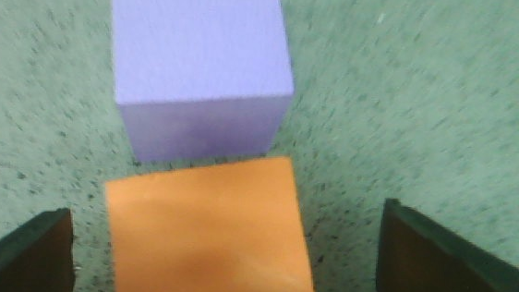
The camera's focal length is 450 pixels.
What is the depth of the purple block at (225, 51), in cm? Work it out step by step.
Actual size: about 6.0 cm
Endpoints: (113, 56), (288, 49)
Size in the image = sqrt((288 - 113)^2 + (56 - 49)^2) = 175 px
Depth = focal length * actual size / size in the image = 450 * 6.0 / 175 = 15.4 cm
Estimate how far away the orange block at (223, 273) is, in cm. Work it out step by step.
Actual size: about 5.6 cm
Endpoints: (115, 288), (308, 262)
Size in the image = sqrt((308 - 115)^2 + (288 - 262)^2) = 195 px
Depth = focal length * actual size / size in the image = 450 * 5.6 / 195 = 12.9 cm
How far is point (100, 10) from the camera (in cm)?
23.2
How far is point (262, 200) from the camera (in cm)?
14.1
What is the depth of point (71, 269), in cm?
10.8
